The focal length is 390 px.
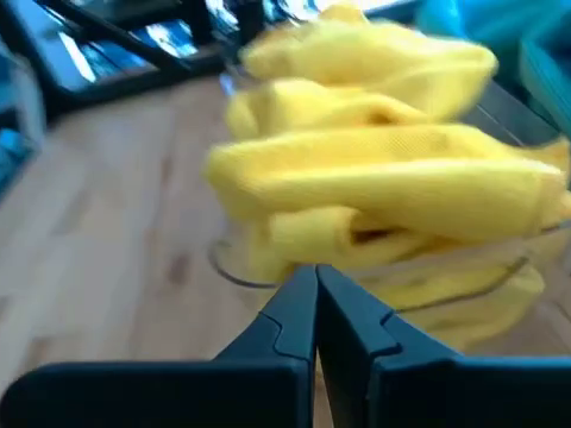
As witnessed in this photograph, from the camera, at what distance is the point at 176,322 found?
0.918 feet

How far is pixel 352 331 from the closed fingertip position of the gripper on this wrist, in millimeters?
40

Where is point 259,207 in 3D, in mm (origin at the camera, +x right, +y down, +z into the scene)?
(-11, -3, 169)

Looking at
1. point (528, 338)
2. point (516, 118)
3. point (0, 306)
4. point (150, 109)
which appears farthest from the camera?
point (150, 109)

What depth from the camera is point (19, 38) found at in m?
0.622

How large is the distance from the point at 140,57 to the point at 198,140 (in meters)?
0.286

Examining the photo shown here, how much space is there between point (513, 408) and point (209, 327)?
254 mm

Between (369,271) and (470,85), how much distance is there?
0.411 ft

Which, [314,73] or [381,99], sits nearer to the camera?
[381,99]

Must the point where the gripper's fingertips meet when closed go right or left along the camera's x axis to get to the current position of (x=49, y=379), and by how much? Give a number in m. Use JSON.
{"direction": "left", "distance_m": 0.031}

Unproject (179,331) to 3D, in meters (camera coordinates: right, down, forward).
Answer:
(-0.075, 0.083, 0.274)

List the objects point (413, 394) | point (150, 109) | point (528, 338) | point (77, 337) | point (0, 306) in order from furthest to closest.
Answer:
point (150, 109)
point (0, 306)
point (77, 337)
point (528, 338)
point (413, 394)

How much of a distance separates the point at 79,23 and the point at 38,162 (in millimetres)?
271

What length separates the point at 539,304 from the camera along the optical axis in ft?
0.775

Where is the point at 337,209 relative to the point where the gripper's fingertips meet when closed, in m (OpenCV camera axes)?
(0.010, -0.021, 0.040)

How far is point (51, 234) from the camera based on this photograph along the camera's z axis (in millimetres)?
400

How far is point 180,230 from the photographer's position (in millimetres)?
361

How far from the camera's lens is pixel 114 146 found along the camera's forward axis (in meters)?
0.530

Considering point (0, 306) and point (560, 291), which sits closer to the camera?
point (560, 291)

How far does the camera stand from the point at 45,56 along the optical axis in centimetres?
65.2

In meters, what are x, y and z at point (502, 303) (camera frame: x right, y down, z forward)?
(0.098, 0.041, 0.176)

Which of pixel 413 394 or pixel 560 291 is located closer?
pixel 413 394

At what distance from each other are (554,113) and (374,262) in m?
0.159

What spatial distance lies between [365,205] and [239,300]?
0.164 meters

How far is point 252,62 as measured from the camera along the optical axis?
0.312 metres

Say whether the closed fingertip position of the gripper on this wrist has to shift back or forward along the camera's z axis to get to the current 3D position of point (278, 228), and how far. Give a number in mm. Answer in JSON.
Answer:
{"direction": "forward", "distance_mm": 48}

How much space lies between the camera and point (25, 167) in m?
0.546
